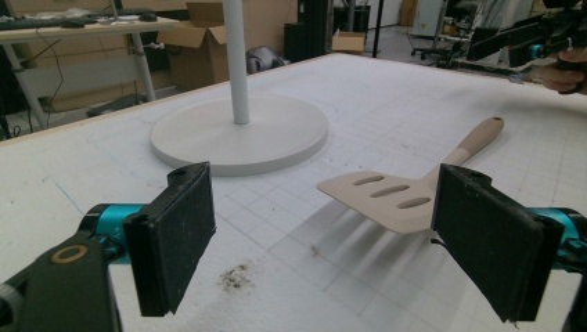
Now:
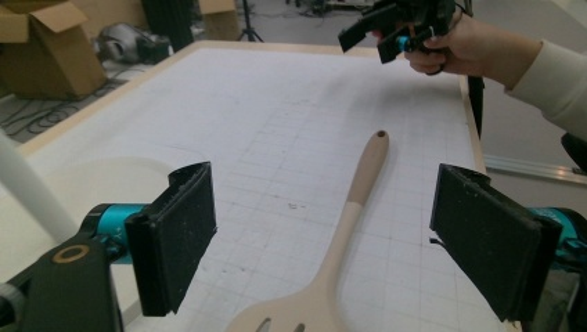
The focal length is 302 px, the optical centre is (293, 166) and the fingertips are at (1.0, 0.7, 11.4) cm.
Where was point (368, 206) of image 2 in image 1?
[473, 159]
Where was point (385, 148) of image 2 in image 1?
[499, 128]
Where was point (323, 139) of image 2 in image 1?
[439, 118]
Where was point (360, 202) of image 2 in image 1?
[468, 152]
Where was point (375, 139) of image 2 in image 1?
[490, 120]
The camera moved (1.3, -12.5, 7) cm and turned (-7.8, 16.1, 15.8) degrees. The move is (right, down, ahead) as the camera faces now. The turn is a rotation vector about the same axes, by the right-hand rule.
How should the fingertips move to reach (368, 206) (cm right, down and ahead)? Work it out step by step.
Match in image 1: (473, 159)
Lens distortion: small
Corrected for the turn = (473, 159) rotated by (7.8, -16.1, -15.8) degrees = (363, 87)
Shift in y = 87 - 206 = -119 px
Pixels from centre = 87 - 166 = -79 px
Depth = (focal length * move down - pixels from centre * move ahead) / shift = (302 * (-12.5) - (-79) * 7) / (-119) = (-3775 - (-553)) / (-119) = -3222 / (-119) = 27.1 cm
Right of the camera = (x - centre x) * depth / focal length = (368 - 293) * 27.1 / 302 = 6.7 cm
Down from the camera = (y - centre y) * depth / focal length = (206 - 166) * 27.1 / 302 = 3.6 cm
Offset = (right, down, depth) - fingertips = (6.7, 3.6, 27.1) - (1.0, 0.7, 11.4) = (5.7, 2.9, 15.7) cm
Between the fingers? no
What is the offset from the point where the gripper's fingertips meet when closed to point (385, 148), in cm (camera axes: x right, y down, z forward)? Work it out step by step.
Match in image 1: (499, 128)
Lens distortion: small
Corrected for the turn = (499, 128) rotated by (7.8, -16.1, -15.8) degrees = (377, 54)
Shift in y = 54 - 148 = -94 px
Pixels from centre = 54 - 166 = -112 px
Depth = (focal length * move down - pixels from centre * move ahead) / shift = (302 * (-12.5) - (-112) * 7) / (-94) = (-3775 - (-784)) / (-94) = -2991 / (-94) = 31.8 cm
Right of the camera = (x - centre x) * depth / focal length = (385 - 293) * 31.8 / 302 = 9.7 cm
Down from the camera = (y - centre y) * depth / focal length = (148 - 166) * 31.8 / 302 = -1.9 cm
Offset = (right, down, depth) - fingertips = (9.7, -1.9, 31.8) - (1.0, 0.7, 11.4) = (8.7, -2.6, 20.4) cm
Between the fingers? no
